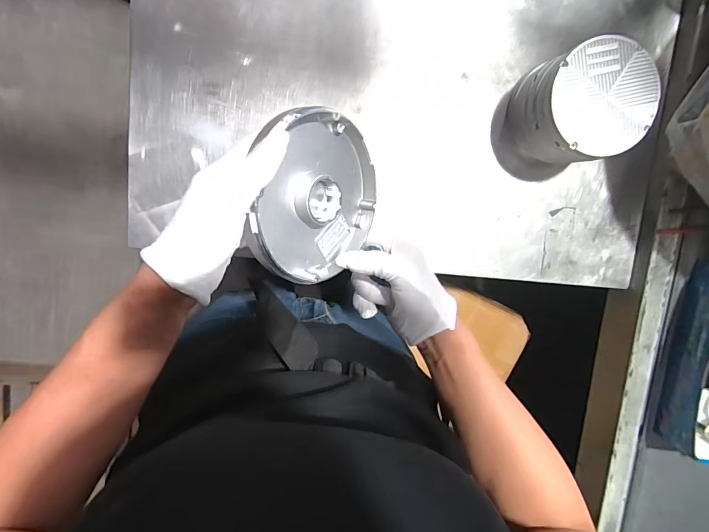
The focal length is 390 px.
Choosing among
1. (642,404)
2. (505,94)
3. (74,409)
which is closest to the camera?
(74,409)

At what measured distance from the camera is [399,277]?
0.335 meters

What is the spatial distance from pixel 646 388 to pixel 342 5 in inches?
31.14

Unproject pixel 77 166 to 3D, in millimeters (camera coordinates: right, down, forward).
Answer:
(-936, -337, 1305)

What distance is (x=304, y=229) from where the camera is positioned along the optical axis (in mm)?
327

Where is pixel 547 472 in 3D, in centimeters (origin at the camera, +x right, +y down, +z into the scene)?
(17.3, 18.5, 34.7)

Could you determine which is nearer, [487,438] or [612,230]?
[487,438]

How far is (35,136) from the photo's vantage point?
123.7cm

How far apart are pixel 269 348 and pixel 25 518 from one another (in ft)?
0.621

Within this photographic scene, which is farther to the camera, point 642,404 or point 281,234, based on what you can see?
point 642,404

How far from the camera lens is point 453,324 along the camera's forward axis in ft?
1.148

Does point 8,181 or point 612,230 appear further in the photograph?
point 8,181

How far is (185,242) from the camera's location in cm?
24.3

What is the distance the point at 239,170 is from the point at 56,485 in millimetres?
247

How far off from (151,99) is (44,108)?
103.5 centimetres

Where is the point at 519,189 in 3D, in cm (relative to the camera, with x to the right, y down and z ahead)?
(27.0, -12.5, 63.4)

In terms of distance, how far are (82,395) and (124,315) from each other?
5.8 cm

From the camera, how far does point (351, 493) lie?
20.0 cm

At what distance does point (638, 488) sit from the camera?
0.697 m

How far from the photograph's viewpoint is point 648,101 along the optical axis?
49.6 cm

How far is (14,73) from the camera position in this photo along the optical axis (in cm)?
122.2

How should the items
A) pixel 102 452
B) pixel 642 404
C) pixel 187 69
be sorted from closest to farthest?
pixel 102 452
pixel 187 69
pixel 642 404

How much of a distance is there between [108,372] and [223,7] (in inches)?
20.44
